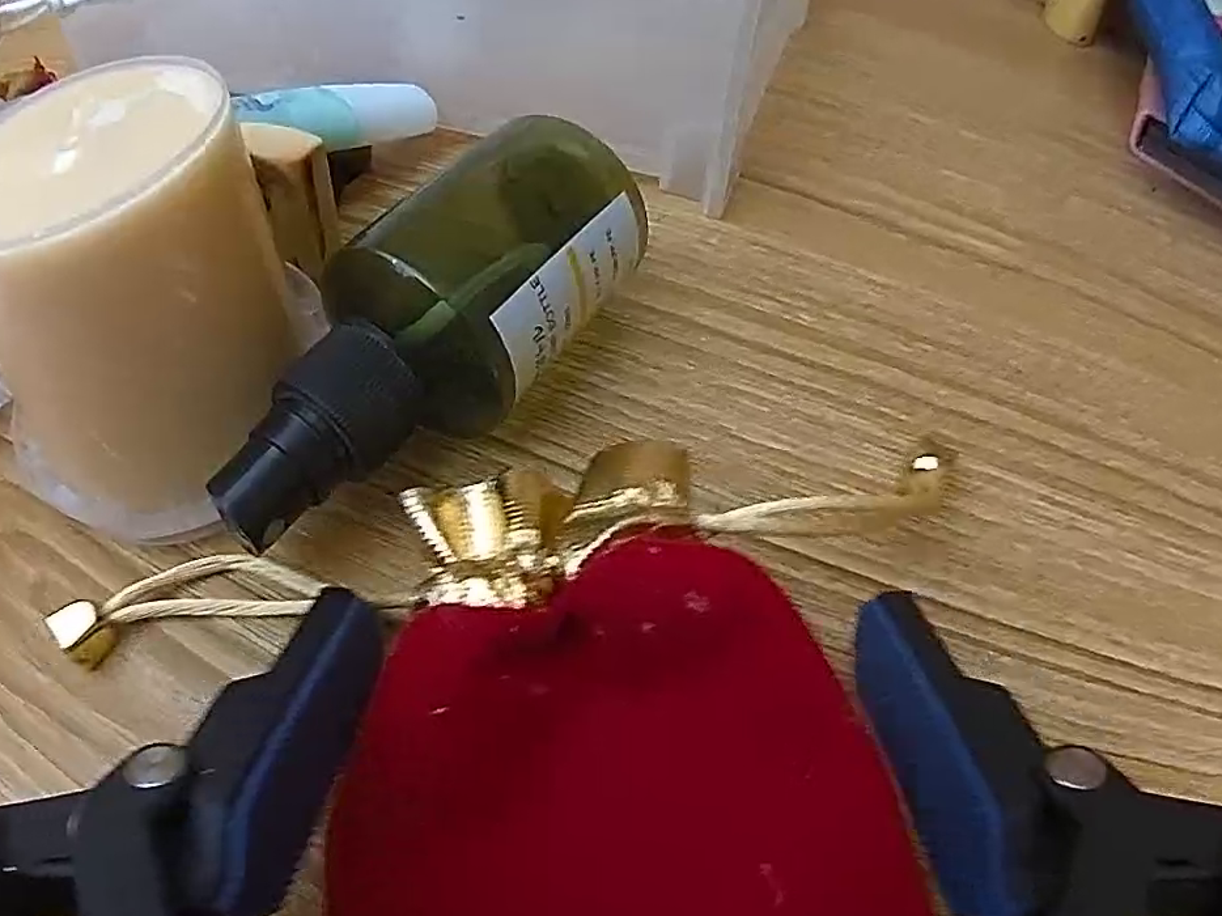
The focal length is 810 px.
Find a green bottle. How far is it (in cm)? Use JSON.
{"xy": [453, 302], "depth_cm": 12.3}
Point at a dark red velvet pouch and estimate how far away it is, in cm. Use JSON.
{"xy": [620, 834], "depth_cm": 9.7}
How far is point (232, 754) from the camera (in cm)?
7.1
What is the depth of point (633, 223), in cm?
15.0
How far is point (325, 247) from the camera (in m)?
0.16
